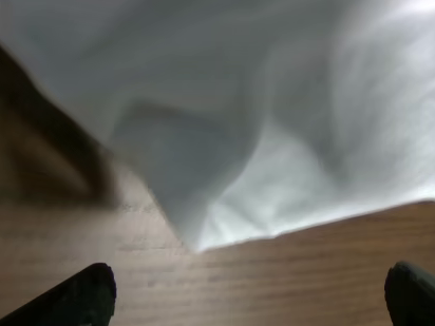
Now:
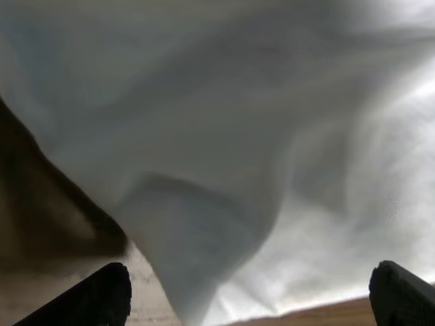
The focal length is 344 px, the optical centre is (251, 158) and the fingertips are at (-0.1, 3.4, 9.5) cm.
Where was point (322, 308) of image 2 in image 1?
[314, 230]
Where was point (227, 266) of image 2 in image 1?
[217, 187]
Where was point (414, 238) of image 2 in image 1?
[397, 158]
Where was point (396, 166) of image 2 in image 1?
[377, 88]
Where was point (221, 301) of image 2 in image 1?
[215, 221]
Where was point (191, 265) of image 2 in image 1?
[183, 186]
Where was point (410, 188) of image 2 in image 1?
[392, 109]
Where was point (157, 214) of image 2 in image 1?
[147, 141]
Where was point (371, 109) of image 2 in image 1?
[348, 32]
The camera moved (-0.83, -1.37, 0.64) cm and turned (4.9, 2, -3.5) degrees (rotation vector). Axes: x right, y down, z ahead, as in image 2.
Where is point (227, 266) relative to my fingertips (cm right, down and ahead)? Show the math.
Same point in image 1: (217, 187)
Lens distortion: small
Without the rotation = (217, 187) rotated by (-4.9, -2, 3.5) degrees = (202, 215)
Disparity in y = 215 - 266 = -51 px
Pixels from centre = 215 - 158 = 57 px
Depth = (focal length × move down - pixels from centre × move ahead) / disparity = (344 × (-1.37) - 57 × 0.64) / (-51) = (-471.28 - 36.48) / (-51) = -507.76 / (-51) = 10.0 cm
Right of the camera = (x - centre x) × depth / focal length = (227 - 251) × 10.0 / 344 = -0.7 cm
Down from the camera = (y - centre y) × depth / focal length = (266 - 158) × 10.0 / 344 = 3.1 cm
From the fingertips = (right, down, depth) - fingertips = (-0.7, 3.1, 10.0) - (-0.1, 3.4, 9.5) = (-0.6, -0.3, 0.5) cm
Would closing now pinch that exact spot? yes
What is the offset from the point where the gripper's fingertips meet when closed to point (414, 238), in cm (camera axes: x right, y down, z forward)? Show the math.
Same point in image 1: (397, 158)
Lens distortion: small
Without the rotation = (397, 158) rotated by (-4.9, -2, 3.5) degrees = (383, 196)
Disparity in y = 196 - 238 = -42 px
Pixels from centre = 196 - 158 = 38 px
Depth = (focal length × move down - pixels from centre × move ahead) / disparity = (344 × (-1.37) - 38 × 0.64) / (-42) = (-471.28 - 24.32) / (-42) = -495.6 / (-42) = 11.8 cm
Right of the camera = (x - centre x) × depth / focal length = (414 - 251) × 11.8 / 344 = 5.6 cm
Down from the camera = (y - centre y) × depth / focal length = (238 - 158) × 11.8 / 344 = 2.7 cm
From the fingertips = (right, down, depth) - fingertips = (5.6, 2.7, 11.8) - (-0.1, 3.4, 9.5) = (5.7, -0.7, 2.3) cm
Would closing now pinch that exact spot? no
